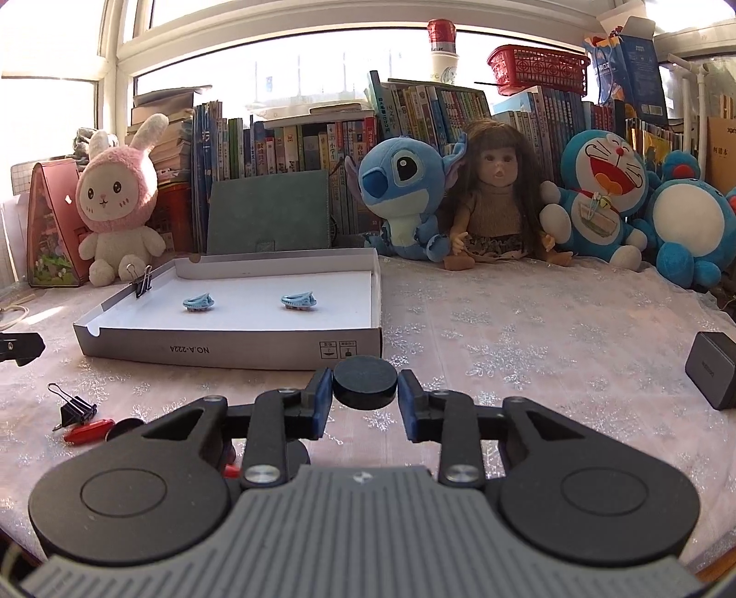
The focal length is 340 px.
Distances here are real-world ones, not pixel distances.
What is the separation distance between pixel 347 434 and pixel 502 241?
1.334 ft

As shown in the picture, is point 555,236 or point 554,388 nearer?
point 554,388

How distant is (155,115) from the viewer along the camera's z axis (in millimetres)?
469

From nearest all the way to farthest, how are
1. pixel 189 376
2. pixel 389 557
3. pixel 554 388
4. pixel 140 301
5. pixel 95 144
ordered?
1. pixel 389 557
2. pixel 554 388
3. pixel 189 376
4. pixel 140 301
5. pixel 95 144

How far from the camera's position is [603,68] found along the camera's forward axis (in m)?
0.493

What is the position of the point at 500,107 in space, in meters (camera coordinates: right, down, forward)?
(0.274, -0.369, 0.575)

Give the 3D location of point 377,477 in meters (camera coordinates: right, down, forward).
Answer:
(0.003, 0.033, 0.056)

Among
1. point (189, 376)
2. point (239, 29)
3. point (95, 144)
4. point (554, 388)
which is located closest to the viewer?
point (554, 388)

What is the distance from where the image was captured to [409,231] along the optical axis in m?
0.486

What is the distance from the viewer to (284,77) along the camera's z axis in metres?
0.758

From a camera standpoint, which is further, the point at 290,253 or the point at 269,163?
the point at 269,163

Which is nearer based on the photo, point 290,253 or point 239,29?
point 290,253

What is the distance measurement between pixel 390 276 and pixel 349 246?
0.172 metres

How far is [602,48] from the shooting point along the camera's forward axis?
472mm

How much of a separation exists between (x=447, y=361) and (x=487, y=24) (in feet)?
2.598

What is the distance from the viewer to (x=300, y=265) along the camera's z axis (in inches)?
17.60

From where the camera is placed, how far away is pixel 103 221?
44.3 centimetres

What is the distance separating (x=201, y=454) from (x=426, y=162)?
454mm

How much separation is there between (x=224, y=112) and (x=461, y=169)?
429 mm

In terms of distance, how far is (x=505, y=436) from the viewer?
8.2cm

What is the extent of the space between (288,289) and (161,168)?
0.382m

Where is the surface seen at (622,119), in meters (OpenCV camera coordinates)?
(0.536, -0.358, 0.488)

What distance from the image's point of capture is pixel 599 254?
0.458 metres
